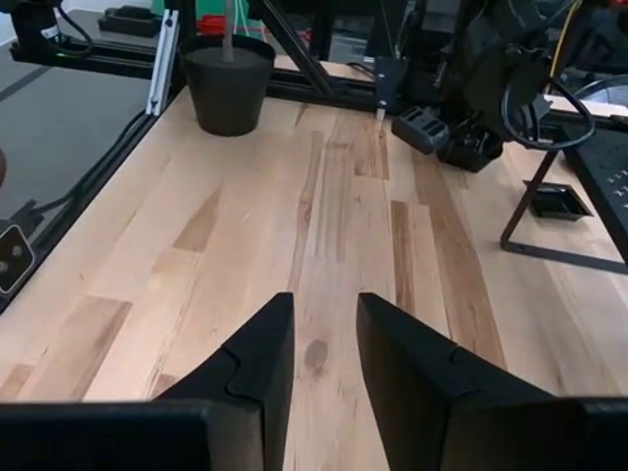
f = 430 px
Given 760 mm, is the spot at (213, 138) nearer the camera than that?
Yes.
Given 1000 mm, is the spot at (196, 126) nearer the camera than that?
Yes.
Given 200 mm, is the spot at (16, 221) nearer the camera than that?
No.
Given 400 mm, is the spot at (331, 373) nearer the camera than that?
Yes.
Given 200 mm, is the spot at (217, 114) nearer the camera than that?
No.
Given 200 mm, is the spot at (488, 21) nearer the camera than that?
No.
